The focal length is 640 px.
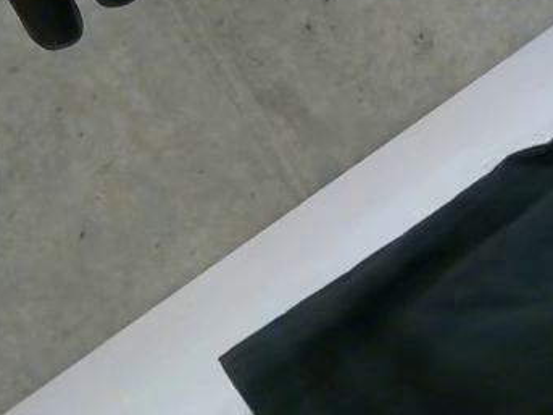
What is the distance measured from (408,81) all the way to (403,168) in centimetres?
16.8

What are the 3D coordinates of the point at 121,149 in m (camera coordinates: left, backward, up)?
(0.151, -0.622, 0.057)

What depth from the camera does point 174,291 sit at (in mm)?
650

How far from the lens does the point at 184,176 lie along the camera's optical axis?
25.29 inches

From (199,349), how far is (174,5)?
1.119 ft

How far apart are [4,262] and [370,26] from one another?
442 mm

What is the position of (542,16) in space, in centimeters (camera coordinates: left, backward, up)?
(-32.2, -74.4, 23.0)

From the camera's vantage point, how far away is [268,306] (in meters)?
0.467

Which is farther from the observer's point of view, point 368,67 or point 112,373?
point 368,67

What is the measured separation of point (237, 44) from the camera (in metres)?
0.644

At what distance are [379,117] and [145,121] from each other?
0.253 metres

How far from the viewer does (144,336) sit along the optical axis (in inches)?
22.94

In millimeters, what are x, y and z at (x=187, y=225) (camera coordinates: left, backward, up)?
(89, -648, -18)

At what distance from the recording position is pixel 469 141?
1.753ft

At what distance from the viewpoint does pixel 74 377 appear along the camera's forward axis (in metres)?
0.591

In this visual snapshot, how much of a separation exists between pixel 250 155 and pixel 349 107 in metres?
0.122

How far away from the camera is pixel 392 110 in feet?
2.297

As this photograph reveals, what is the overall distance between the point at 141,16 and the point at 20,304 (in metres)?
0.298

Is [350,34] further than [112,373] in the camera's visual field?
Yes

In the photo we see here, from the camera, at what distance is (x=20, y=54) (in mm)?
588
